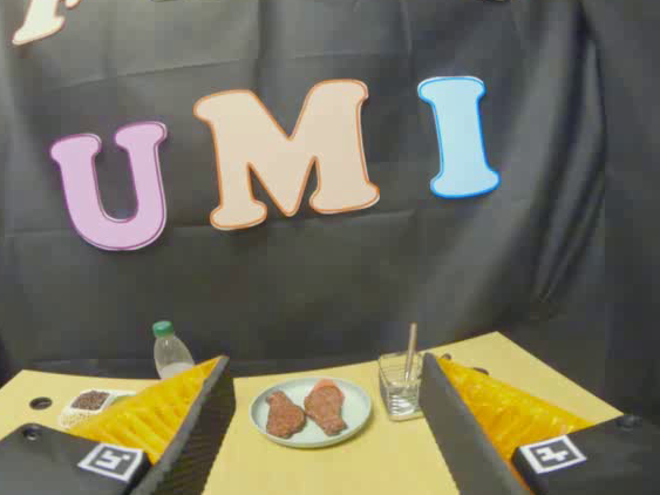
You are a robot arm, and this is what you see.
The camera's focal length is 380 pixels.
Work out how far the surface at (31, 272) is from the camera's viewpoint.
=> 71.6cm
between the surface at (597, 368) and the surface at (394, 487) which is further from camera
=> The surface at (597, 368)
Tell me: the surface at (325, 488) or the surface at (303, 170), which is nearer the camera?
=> The surface at (325, 488)
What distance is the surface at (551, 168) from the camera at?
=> 80.6cm
